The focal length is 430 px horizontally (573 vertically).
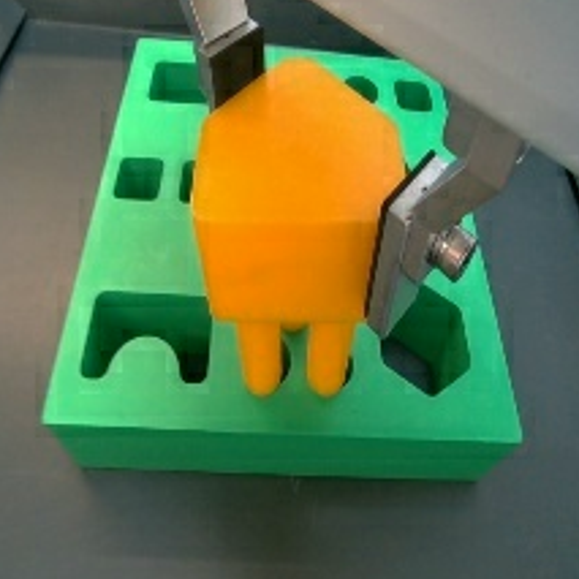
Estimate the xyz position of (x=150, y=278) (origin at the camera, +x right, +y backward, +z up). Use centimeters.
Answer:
(-7.5, -22.8, 0.4)

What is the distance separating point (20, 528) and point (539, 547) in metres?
0.279

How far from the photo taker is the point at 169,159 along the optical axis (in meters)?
0.268

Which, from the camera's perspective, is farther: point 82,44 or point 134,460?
point 82,44

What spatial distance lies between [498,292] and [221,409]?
0.215 metres

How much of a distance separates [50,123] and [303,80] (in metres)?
0.281

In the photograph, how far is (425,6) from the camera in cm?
7.1

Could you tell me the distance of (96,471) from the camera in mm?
230

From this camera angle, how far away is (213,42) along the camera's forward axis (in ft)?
0.449

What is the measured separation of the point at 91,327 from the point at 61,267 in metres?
0.092

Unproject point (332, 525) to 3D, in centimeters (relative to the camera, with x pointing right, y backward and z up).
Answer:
(2.4, -22.8, -9.7)

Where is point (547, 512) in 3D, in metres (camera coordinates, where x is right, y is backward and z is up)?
(0.149, -0.239, -0.096)

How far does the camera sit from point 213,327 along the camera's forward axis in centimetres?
21.8

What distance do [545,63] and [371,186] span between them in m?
0.065

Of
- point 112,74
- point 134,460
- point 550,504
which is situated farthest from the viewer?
point 112,74

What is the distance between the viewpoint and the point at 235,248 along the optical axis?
0.415 feet

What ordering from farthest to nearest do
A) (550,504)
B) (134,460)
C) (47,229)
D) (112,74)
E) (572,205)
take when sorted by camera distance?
(112,74) > (572,205) > (47,229) > (550,504) > (134,460)

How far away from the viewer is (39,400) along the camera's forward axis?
9.63 inches

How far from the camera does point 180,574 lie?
0.212m

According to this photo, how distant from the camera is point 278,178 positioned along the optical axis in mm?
126

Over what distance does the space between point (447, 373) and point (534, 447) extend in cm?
6.8

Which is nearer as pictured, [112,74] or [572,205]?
[572,205]

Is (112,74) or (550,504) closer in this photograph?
(550,504)
